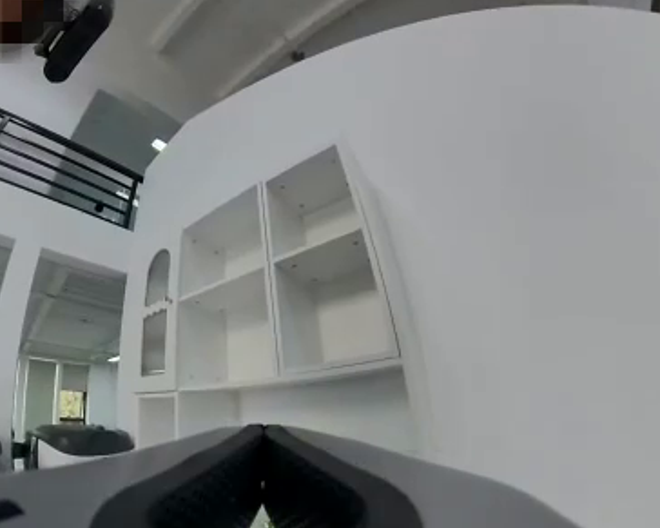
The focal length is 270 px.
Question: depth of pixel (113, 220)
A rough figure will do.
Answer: Approx. 221 centimeters

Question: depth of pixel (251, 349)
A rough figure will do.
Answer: Approx. 96 centimeters

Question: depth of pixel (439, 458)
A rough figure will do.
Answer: Approx. 60 centimeters

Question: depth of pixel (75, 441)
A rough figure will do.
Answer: Approx. 77 centimeters

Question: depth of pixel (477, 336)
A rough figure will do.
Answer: Approx. 67 centimeters

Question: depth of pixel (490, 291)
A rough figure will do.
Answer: Approx. 69 centimeters

